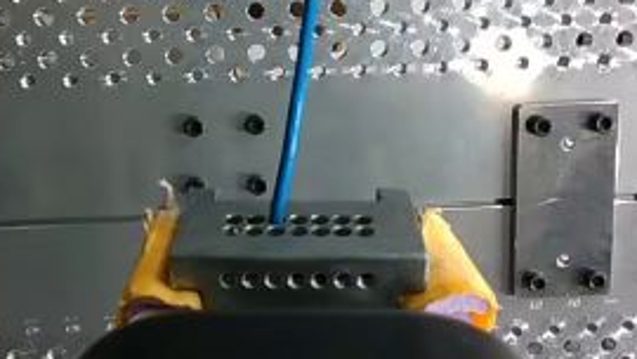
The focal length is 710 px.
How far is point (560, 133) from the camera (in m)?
0.351
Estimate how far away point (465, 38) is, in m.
0.347
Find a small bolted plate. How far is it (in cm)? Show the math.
Location: (565, 133)
Edge pixels: (565, 102), (565, 294)
Apparent size = 294 - 102 = 192 px
Physical size ≈ 9.8 cm
Depth = focal length × physical size / apparent size = 710 × 9.8 / 192 = 36.2 cm
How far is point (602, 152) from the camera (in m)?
0.352
